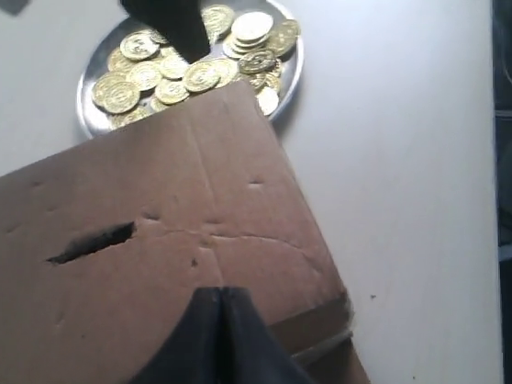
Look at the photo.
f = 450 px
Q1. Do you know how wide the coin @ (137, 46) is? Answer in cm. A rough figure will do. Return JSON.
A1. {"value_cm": 3}

